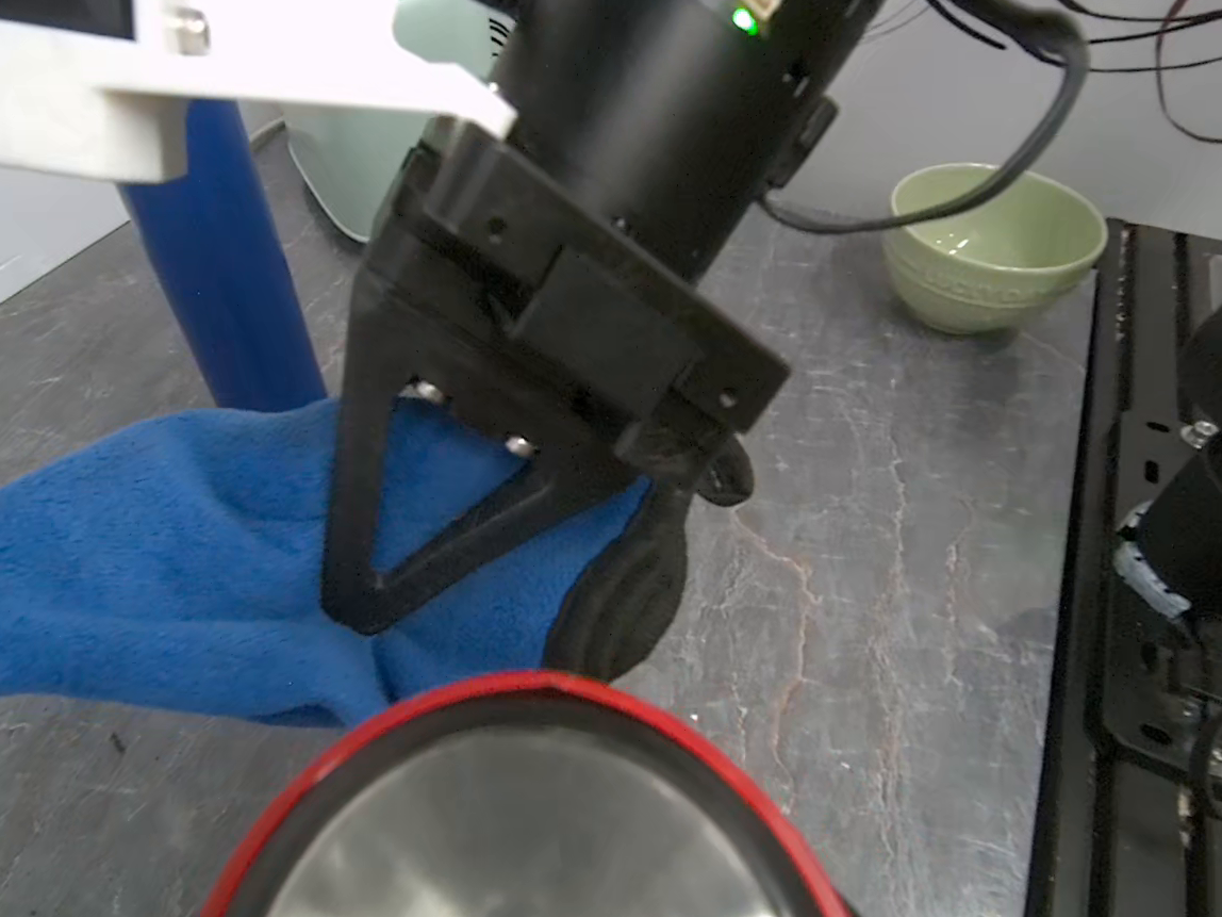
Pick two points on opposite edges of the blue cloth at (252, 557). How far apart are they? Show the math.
Real span ≈ 6.2 cm
Edge pixels: (245, 717), (259, 414)
Span in pixels = √((259 - 245)² + (717 - 414)²) = 303 px
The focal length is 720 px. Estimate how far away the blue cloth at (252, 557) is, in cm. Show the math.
Distance from the camera = focal length × real span / span in pixels = 720 × 6.2 / 303 = 14.7 cm
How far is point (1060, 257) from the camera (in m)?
0.434
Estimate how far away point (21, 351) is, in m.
0.506
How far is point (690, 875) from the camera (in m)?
0.069
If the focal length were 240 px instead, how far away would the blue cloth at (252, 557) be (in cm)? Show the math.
Distance from the camera = focal length × real span / span in pixels = 240 × 6.2 / 303 = 4.9 cm
